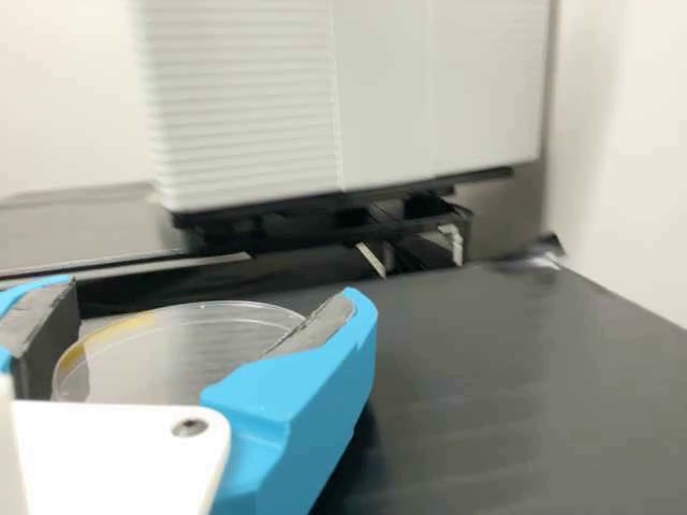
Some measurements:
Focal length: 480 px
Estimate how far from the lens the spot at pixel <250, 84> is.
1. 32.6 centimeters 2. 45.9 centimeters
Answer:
1
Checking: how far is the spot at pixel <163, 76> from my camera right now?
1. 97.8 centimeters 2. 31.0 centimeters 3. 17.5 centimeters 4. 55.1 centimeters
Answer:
2
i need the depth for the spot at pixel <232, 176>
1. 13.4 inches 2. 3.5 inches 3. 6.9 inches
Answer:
1
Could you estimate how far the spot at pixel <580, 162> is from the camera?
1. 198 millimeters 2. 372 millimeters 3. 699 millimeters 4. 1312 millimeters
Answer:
2
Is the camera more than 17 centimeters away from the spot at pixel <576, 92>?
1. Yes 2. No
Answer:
1
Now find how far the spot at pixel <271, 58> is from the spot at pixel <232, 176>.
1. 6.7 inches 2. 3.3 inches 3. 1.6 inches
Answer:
2
